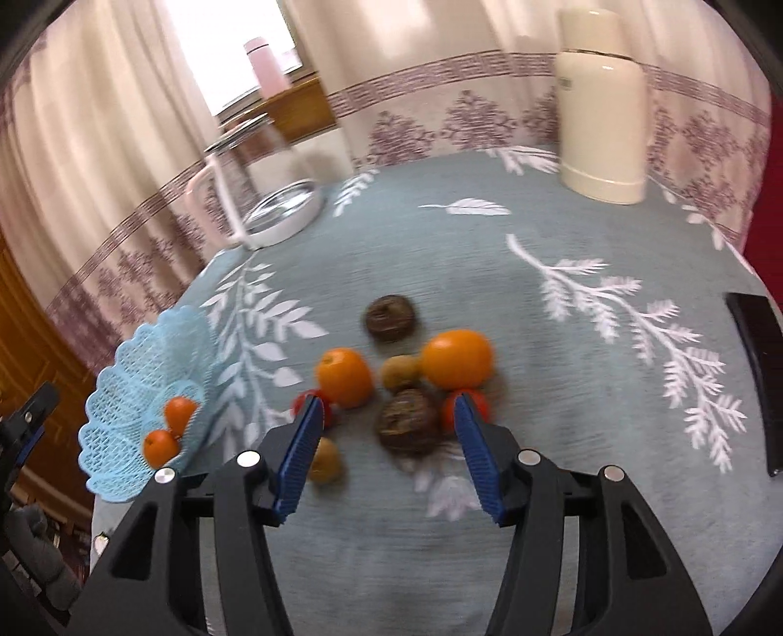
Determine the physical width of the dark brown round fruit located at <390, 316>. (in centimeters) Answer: 3.8 centimeters
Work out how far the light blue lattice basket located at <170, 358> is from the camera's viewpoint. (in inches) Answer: Depth: 10.8 inches.
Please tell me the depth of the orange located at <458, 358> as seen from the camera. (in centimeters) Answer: Around 16.6 centimeters.
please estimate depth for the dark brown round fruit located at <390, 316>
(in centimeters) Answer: Close to 21.6 centimeters.
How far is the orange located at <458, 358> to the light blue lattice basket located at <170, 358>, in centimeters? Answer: ~30.7 centimeters
